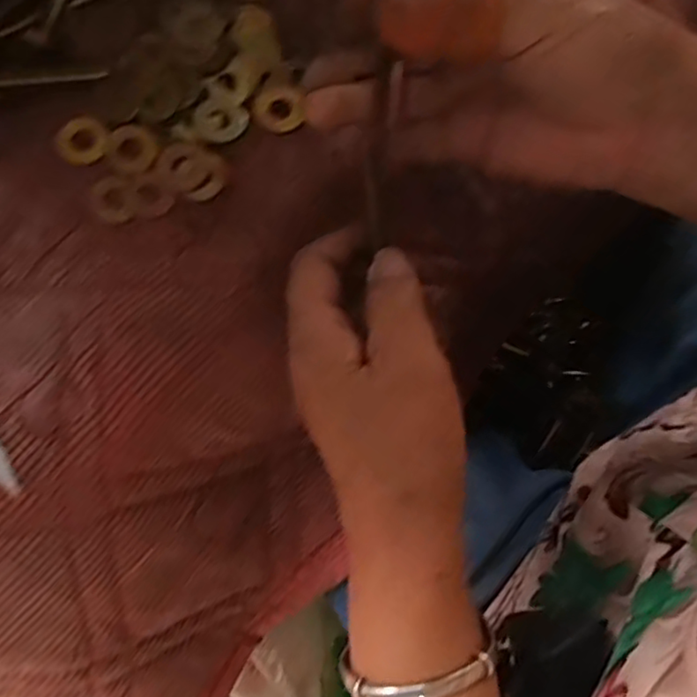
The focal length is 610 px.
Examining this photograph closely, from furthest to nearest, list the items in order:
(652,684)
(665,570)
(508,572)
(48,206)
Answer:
(508,572) > (48,206) > (665,570) > (652,684)

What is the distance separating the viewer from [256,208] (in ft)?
0.93

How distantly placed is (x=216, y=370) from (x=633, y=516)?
199 millimetres

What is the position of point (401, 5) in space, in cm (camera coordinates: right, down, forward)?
(1.8, -12.0, 21.9)

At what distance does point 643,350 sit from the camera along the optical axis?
0.42 metres

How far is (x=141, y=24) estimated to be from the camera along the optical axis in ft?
1.00

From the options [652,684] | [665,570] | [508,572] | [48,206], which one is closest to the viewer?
[652,684]

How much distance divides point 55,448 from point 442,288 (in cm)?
20.0

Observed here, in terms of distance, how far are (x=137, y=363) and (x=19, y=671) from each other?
16.1 cm

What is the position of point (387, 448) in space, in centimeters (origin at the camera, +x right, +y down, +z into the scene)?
(1.3, 3.3, 20.1)

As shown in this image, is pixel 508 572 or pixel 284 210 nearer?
pixel 284 210

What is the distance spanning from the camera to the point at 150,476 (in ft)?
0.89

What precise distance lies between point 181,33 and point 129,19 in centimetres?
3.4

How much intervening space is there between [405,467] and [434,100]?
0.15 meters

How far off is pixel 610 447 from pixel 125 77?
31.7cm

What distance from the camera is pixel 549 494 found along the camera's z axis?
391 millimetres

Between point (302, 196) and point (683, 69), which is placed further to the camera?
point (302, 196)

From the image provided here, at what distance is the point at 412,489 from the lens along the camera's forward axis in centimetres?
20.1

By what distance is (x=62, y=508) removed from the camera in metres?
0.26

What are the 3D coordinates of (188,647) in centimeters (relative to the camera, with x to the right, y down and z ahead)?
(-8.8, 16.4, 33.2)

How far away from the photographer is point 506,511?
1.175ft

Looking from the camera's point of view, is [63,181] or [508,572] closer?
[63,181]

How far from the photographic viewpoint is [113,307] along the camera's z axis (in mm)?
269
